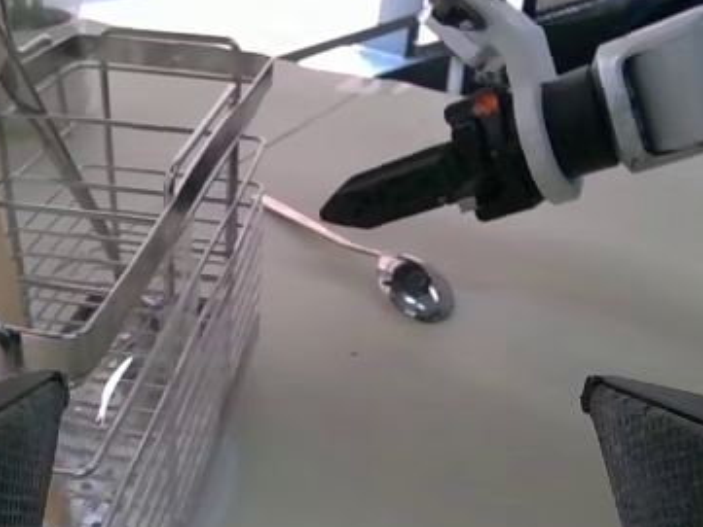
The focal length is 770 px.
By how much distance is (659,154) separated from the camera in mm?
342

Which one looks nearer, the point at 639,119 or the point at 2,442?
the point at 2,442

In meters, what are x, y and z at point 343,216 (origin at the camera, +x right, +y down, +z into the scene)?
(-0.005, -0.023, 0.395)

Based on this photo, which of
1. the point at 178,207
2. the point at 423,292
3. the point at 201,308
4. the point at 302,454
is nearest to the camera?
the point at 178,207

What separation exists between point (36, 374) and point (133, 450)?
10.5 centimetres

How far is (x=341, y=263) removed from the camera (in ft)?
1.448

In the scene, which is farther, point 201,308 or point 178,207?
point 201,308

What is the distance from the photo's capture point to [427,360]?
36.9 centimetres

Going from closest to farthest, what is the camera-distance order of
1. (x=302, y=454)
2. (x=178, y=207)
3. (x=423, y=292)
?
(x=178, y=207), (x=302, y=454), (x=423, y=292)

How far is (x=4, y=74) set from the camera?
230mm

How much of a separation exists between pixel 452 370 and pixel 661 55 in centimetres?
15.6

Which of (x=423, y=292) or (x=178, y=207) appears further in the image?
(x=423, y=292)

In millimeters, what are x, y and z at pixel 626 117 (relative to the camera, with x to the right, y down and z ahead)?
(111, -59, 338)

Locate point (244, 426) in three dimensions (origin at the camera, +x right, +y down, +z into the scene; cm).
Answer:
(-4.5, 6.8, 31.4)

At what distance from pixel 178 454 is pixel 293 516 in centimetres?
6.4

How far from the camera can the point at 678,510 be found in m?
0.083

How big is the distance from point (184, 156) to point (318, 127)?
47.0 centimetres

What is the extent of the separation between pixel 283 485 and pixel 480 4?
0.217 metres

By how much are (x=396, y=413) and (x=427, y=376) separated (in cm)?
3.2

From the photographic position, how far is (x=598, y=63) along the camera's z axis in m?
0.343

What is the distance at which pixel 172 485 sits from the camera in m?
0.228

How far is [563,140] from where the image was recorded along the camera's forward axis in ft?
1.142

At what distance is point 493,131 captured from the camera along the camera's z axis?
35.6 centimetres
